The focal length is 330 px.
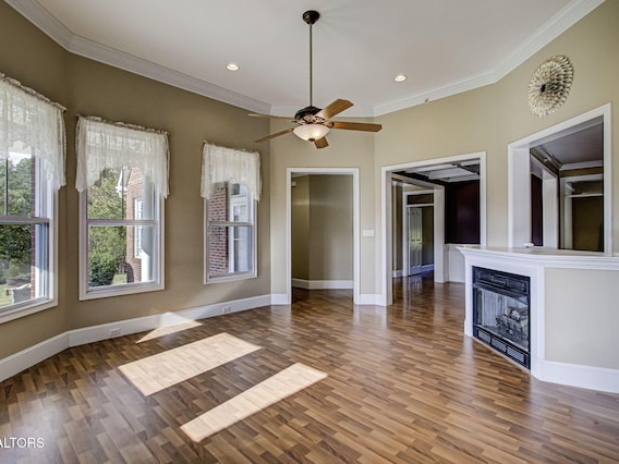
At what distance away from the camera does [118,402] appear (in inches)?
92.8

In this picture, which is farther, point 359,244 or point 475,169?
point 475,169

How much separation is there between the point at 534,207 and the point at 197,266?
285 inches

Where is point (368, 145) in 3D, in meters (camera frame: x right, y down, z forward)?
(0.99, -1.47, 5.57)

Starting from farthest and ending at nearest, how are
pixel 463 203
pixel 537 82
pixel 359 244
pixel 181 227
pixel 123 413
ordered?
pixel 463 203, pixel 359 244, pixel 181 227, pixel 537 82, pixel 123 413

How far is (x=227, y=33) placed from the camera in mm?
3354

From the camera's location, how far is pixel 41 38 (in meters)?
3.03

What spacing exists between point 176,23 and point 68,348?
355 cm

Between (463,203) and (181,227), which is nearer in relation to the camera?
(181,227)

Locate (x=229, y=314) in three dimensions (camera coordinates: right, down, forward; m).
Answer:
(-1.22, 1.25, 4.87)

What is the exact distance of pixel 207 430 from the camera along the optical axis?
206cm

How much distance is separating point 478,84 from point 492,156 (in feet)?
3.28

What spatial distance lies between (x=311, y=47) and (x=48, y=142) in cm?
277

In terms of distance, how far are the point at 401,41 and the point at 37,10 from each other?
11.7 feet

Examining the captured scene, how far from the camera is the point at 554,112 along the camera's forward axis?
11.2ft

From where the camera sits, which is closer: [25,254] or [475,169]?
[25,254]

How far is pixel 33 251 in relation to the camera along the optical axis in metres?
3.05

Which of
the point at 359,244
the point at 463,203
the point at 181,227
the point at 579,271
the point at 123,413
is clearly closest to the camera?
the point at 123,413

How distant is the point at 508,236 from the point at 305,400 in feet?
10.7

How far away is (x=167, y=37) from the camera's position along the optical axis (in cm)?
340

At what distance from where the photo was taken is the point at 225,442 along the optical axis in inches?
76.8

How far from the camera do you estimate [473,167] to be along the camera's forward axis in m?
6.91

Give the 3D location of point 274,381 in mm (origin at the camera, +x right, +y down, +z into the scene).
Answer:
(-307, 1273, 2752)
